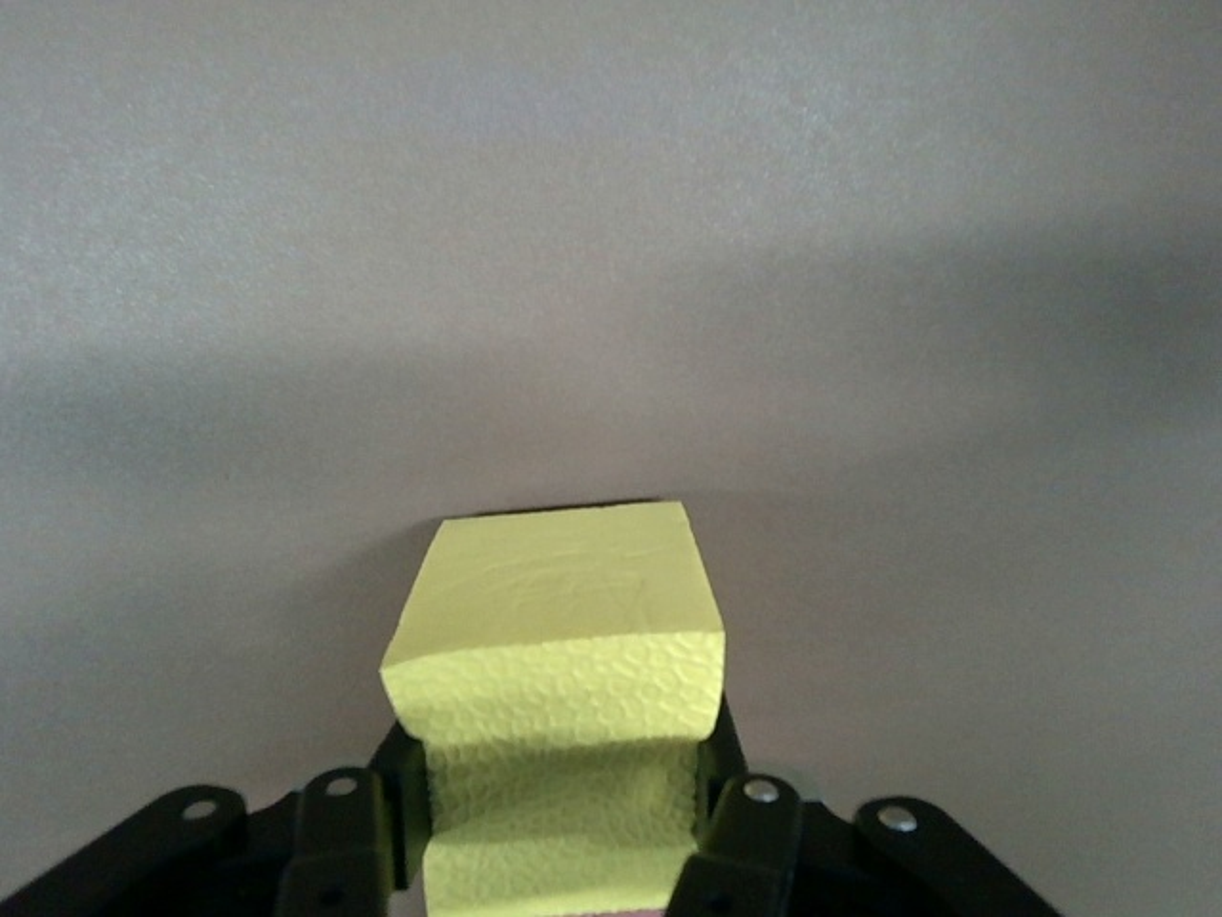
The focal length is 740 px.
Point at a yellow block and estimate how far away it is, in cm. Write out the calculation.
Position in the image: (554, 663)
Opposite edges: (405, 726), (717, 700)
Apparent span = sqrt((717 - 405)^2 + (726 - 700)^2) = 313 px
True span: about 5.5 cm
Distance = focal length * true span / apparent span = 740 * 5.5 / 313 = 13.0 cm
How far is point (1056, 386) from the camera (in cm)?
19.1
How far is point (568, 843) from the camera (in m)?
0.14
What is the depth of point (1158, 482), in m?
0.20
